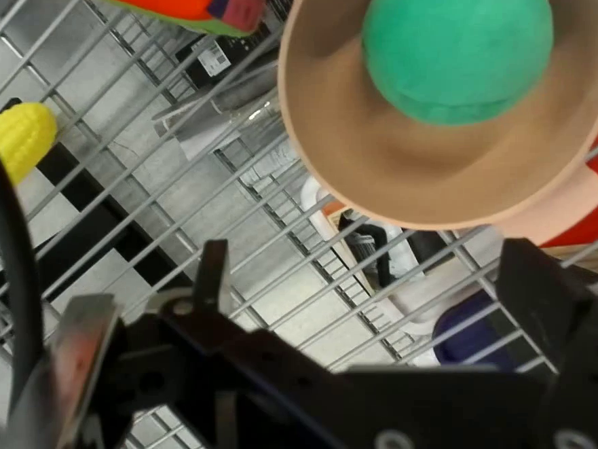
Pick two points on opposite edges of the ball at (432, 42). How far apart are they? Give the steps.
True size ≈ 6.6 cm
Edge pixels: (362, 42), (553, 42)
Size in the image = 553 - 362 = 191 px
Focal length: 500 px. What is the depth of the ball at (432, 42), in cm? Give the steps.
Distance = focal length · true size / size in the image = 500 · 6.6 / 191 = 17.3 cm
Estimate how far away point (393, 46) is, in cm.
18.1
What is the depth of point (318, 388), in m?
0.084
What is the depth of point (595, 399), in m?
0.078
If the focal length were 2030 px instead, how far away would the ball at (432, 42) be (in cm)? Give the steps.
Distance = focal length · true size / size in the image = 2030 · 6.6 / 191 = 70.1 cm
